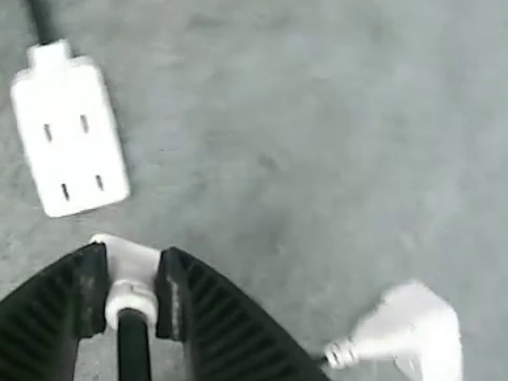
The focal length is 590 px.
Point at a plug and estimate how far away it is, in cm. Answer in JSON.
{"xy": [61, 97], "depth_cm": 18.7}
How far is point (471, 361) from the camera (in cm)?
30.9
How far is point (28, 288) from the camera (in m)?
0.111
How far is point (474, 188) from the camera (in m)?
0.267
